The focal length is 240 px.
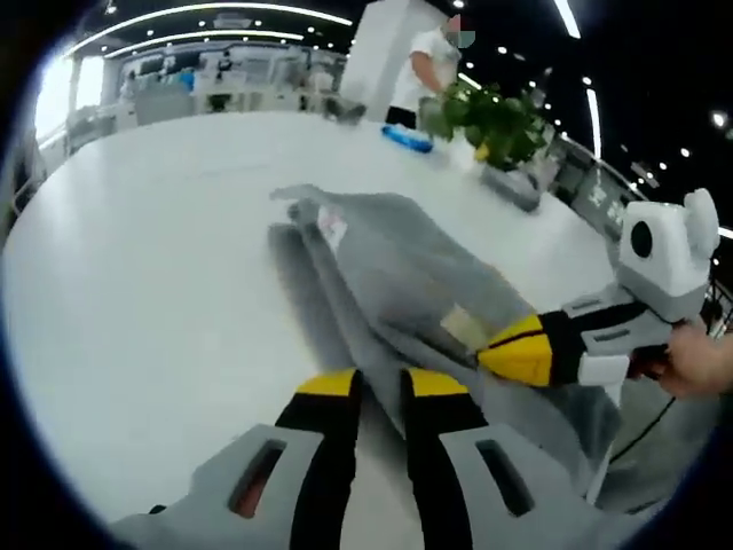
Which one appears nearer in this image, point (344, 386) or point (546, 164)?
point (344, 386)

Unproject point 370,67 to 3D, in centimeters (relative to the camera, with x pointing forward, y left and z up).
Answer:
(243.2, 7.7, 267.8)

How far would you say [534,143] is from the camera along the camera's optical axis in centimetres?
49.9

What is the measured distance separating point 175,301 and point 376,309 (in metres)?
0.141

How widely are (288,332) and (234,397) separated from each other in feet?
0.176

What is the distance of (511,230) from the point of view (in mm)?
404

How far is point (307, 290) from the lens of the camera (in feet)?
0.558

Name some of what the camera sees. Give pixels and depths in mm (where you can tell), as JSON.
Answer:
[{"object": "green plant", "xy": [487, 115], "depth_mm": 502}, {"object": "wide white table", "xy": [138, 264]}, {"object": "towel", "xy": [401, 258]}]

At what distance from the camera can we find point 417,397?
8.2 cm

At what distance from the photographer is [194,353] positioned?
0.108 m

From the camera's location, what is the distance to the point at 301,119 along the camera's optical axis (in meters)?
0.671

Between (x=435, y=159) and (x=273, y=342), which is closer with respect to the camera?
(x=273, y=342)

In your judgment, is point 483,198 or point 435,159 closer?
point 483,198

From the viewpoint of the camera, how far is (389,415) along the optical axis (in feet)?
0.360

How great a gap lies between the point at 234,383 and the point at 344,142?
1.834 ft

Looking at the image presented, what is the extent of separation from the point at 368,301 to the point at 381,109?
3043 millimetres

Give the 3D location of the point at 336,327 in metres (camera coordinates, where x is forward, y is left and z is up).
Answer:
(0.156, 0.026, -0.039)

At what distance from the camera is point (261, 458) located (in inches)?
1.80
